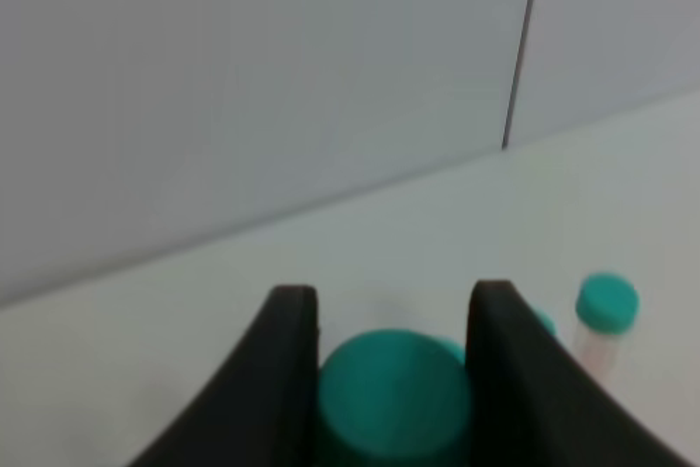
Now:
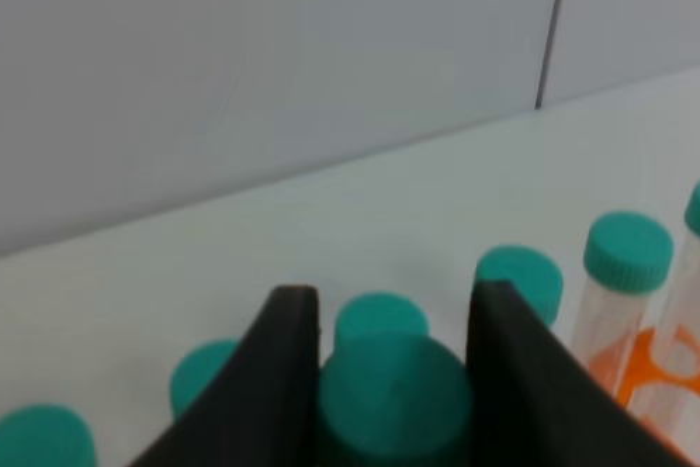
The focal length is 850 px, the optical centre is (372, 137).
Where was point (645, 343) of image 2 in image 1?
hidden
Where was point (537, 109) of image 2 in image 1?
[504, 149]
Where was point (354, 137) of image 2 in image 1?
[345, 185]
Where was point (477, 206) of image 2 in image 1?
[448, 247]
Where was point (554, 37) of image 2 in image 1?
[519, 91]
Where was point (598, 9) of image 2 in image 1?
[558, 66]
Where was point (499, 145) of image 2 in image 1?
[471, 187]
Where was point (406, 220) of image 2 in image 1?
[388, 261]
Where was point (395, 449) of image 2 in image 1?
on the gripper
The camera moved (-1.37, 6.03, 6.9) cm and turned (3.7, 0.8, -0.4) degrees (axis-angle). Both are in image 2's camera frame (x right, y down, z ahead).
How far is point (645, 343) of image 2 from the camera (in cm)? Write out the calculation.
Match in image 1: hidden, so can't triangulate
Depth by eye: about 27.0 cm
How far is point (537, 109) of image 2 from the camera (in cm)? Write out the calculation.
Match in image 1: (504, 149)
Lens distortion: small
Corrected for the turn = (504, 149) rotated by (-3.7, -0.8, 0.4) degrees = (492, 205)
Shift in y = 205 - 109 = 96 px
Pixels from centre = 205 - 137 = 68 px
Depth = (focal length * move down - pixels from centre * move ahead) / shift = (850 * 6.03 - 68 * 6.9) / 96 = (5125.5 - 469.2) / 96 = 4656.3 / 96 = 48.5 cm
